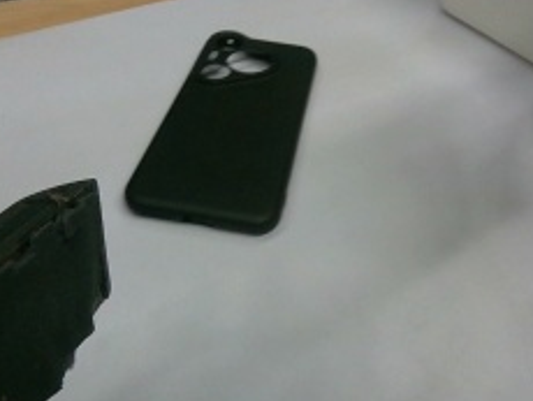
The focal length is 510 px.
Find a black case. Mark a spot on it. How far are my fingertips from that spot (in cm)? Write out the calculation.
Where the fingertips would meet: pixel (348, 216), depth ≈ 11.4 cm
Black case: pixel (225, 133), depth ≈ 27.8 cm
Forward = object depth - fingertip depth = 27.8 - 11.4 = 16.4 cm
Right of the fingertips ≈ -5.4 cm
Down from the fingertips ≈ -3.5 cm
Straight-line distance = √(forward² + right² + down²) = √(16.4² + (-5.4)² + (-3.5)²) = 17.6 cm
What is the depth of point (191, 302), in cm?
21.4
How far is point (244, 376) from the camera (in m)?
0.194
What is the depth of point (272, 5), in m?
0.407
